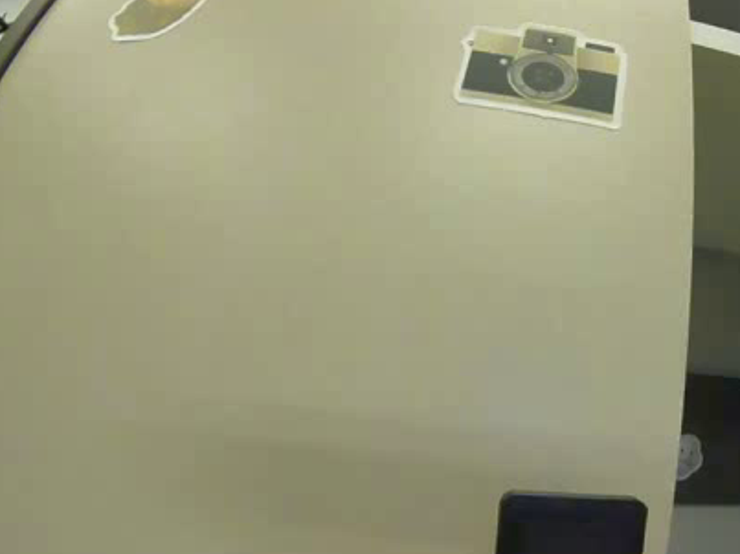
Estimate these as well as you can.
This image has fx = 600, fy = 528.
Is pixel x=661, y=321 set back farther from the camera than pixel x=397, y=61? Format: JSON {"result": false}
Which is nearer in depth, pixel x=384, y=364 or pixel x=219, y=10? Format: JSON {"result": "pixel x=384, y=364"}
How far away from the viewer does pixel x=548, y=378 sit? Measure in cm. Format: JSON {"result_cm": 15.4}
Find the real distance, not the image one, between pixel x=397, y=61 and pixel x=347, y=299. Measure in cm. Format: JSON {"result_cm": 9.3}
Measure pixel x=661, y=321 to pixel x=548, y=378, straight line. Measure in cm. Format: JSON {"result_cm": 3.9}
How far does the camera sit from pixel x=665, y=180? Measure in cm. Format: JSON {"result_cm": 16.5}
